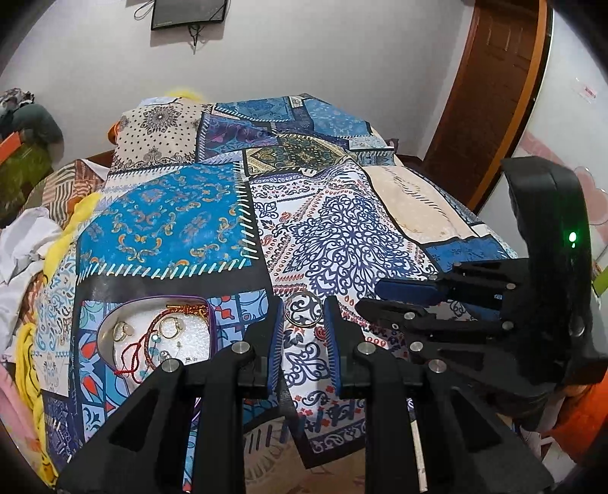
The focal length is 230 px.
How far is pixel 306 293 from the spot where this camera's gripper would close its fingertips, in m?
0.037

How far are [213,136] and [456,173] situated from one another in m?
1.904

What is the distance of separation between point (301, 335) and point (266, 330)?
58 millimetres

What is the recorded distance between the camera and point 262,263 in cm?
22.9

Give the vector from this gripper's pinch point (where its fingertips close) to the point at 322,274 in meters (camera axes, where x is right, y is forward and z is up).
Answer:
(0.014, 0.048, 0.012)

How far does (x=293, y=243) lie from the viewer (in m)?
0.237

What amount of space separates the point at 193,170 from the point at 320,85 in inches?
52.62

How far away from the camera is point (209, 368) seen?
6.7 centimetres

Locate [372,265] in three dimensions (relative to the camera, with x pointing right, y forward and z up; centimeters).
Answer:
(5.8, 19.3, -1.8)

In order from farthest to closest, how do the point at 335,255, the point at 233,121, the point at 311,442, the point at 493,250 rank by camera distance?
the point at 233,121 > the point at 493,250 > the point at 335,255 > the point at 311,442

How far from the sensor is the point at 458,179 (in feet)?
5.246

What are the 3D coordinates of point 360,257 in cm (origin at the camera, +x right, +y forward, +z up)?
(4.7, 19.5, -1.1)

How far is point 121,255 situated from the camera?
0.185 meters

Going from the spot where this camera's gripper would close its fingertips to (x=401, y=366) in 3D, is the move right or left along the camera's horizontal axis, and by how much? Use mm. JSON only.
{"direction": "right", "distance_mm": 35}

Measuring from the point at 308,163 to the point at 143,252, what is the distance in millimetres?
331

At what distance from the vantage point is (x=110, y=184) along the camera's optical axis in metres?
0.369

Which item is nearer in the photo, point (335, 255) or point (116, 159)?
point (335, 255)

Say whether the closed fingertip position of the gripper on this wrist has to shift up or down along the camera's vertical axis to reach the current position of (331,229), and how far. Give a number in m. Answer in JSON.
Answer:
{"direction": "up", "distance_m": 0.049}

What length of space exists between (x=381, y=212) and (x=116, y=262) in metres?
0.297

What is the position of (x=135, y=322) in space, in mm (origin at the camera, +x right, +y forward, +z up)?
(-133, 140, -60)

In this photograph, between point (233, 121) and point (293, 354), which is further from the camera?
point (233, 121)

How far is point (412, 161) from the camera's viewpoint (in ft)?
6.777

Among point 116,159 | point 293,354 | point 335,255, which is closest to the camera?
point 293,354

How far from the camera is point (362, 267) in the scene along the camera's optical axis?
190 mm

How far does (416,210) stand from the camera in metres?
0.307

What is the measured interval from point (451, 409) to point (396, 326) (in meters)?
0.087
